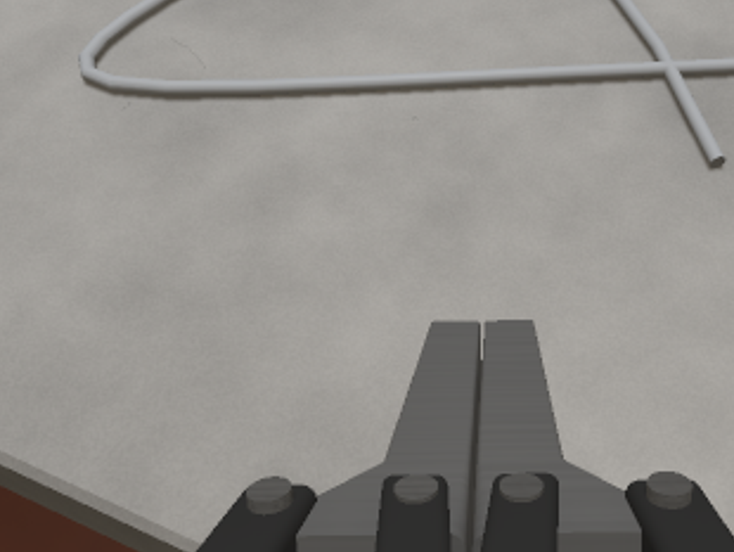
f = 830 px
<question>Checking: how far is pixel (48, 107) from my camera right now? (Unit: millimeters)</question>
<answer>244 millimeters.</answer>
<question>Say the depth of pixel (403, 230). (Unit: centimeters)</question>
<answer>20.7 centimeters from the camera.</answer>
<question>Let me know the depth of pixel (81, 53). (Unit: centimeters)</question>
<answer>It's 25.0 centimeters away.</answer>
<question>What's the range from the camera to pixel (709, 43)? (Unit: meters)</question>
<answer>Somewhere near 0.238 meters.</answer>
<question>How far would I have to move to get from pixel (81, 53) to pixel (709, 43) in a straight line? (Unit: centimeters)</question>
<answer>Roughly 18.4 centimeters.</answer>
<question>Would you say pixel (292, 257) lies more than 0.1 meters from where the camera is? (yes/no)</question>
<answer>Yes.</answer>
